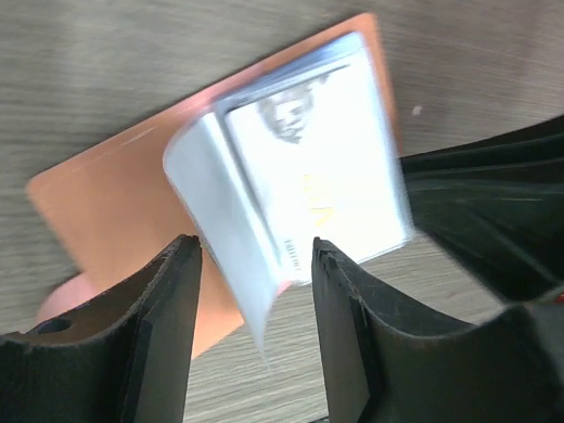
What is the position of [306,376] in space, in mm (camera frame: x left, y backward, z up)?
(-14, -247, -95)

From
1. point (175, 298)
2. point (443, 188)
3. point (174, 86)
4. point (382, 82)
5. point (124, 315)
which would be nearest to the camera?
point (124, 315)

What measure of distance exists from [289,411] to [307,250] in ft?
0.36

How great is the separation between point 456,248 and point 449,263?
0.10m

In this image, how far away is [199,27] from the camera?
0.16 meters

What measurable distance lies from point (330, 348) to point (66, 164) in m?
0.11

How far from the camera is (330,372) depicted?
4.44 inches

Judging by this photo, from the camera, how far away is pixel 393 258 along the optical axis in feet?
0.84

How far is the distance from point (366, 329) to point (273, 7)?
14.2 cm

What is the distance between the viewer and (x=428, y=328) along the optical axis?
0.07 meters

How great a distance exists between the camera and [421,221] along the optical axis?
7.82 inches

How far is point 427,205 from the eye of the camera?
0.627ft

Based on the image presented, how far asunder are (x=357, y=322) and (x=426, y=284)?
0.22m

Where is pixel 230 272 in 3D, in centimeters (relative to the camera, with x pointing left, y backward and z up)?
(2.2, -18.2, -2.6)

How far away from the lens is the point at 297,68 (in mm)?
174

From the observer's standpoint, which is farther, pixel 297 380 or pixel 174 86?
pixel 297 380

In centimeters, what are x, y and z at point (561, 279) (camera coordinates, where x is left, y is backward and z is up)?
(-10.9, -17.1, -2.7)

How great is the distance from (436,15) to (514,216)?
0.372ft

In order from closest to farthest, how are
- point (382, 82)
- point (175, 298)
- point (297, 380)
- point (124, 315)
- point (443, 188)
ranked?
1. point (124, 315)
2. point (175, 298)
3. point (443, 188)
4. point (382, 82)
5. point (297, 380)

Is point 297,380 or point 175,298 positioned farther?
point 297,380

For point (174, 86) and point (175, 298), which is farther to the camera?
point (174, 86)

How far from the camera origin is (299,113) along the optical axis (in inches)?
6.88

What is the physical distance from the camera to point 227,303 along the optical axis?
7.88 inches
